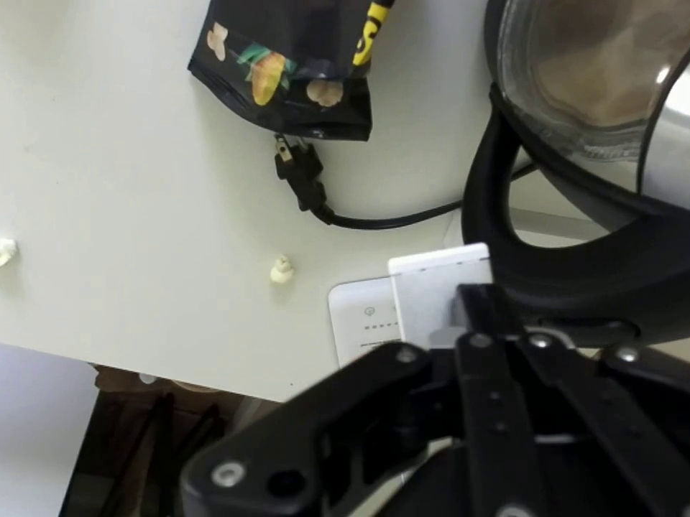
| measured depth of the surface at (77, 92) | 31.4cm |
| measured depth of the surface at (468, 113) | 34.1cm |
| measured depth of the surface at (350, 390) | 10.7cm |
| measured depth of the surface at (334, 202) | 37.2cm |
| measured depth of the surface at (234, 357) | 45.4cm |
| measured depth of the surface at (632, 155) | 19.9cm |
